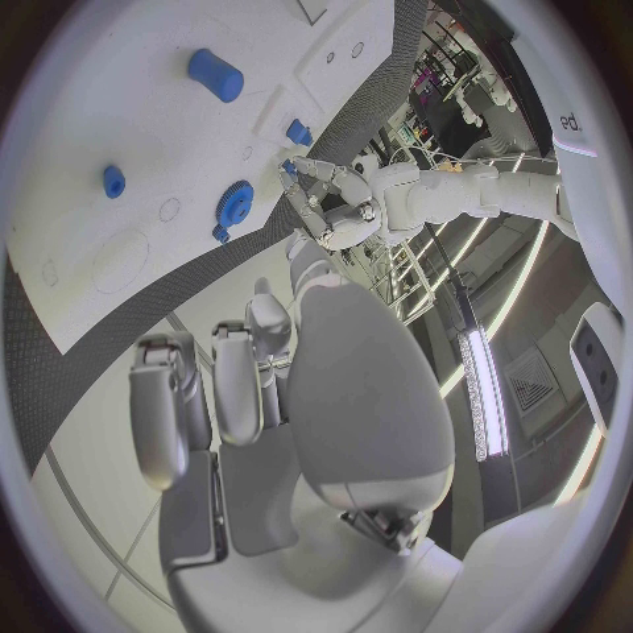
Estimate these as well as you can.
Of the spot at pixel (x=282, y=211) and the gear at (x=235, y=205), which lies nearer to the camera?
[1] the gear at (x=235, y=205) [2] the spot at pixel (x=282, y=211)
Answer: [1] the gear at (x=235, y=205)
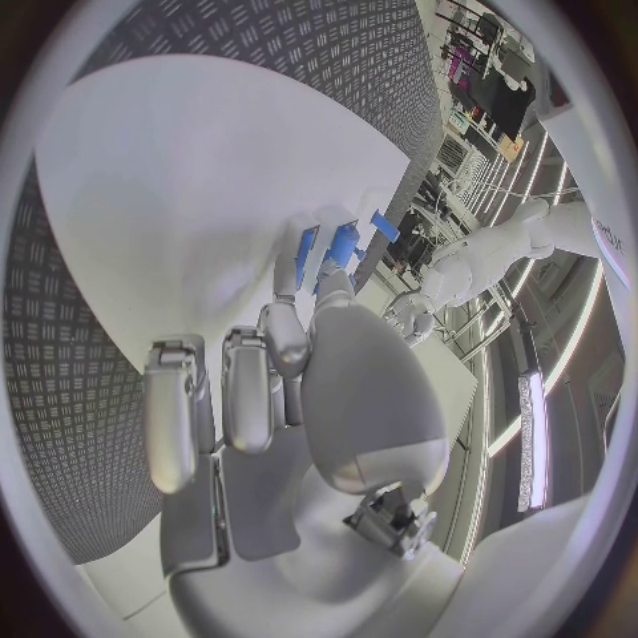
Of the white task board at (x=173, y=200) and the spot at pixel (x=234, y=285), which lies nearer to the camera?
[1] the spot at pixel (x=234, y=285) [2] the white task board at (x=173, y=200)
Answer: [2] the white task board at (x=173, y=200)
